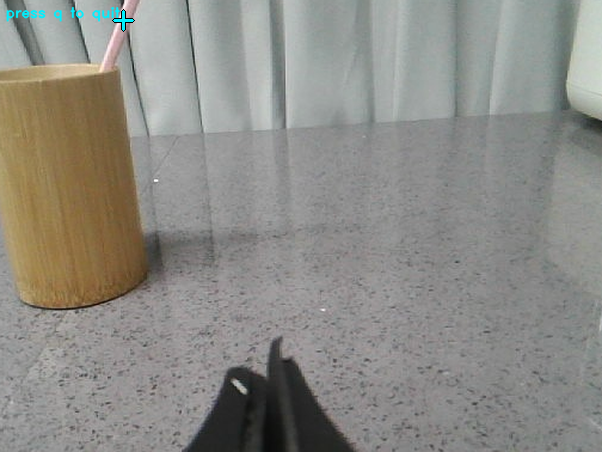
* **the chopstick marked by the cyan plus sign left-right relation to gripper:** left
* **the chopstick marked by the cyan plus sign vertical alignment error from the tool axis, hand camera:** 0.073 m up
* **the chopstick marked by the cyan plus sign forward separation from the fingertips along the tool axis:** 0.252 m
